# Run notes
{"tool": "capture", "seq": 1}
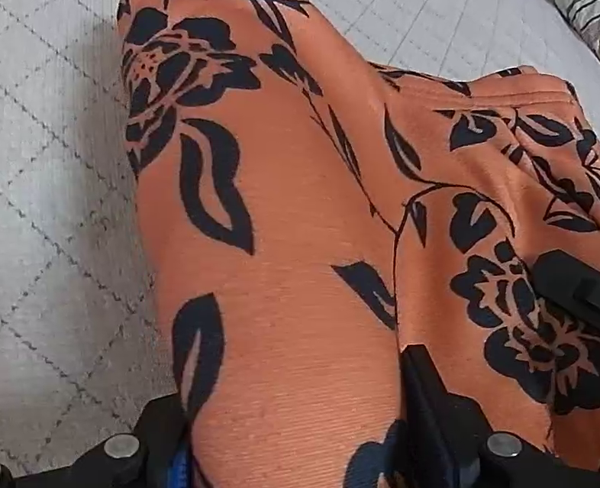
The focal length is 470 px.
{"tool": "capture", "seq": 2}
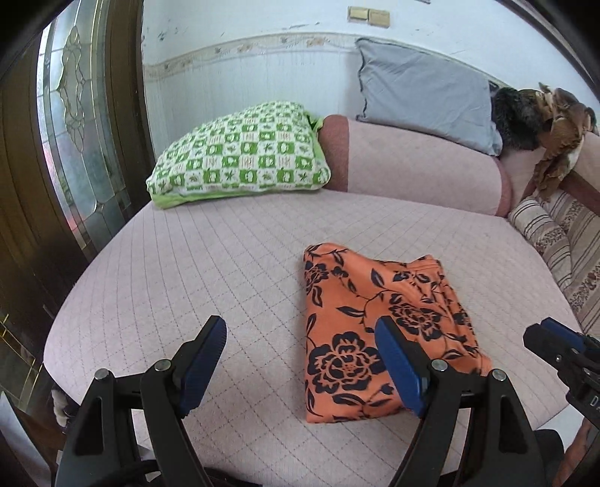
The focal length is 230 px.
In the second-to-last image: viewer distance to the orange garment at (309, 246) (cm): 10
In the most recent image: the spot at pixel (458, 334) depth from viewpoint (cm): 25
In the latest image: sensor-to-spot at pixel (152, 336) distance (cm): 30
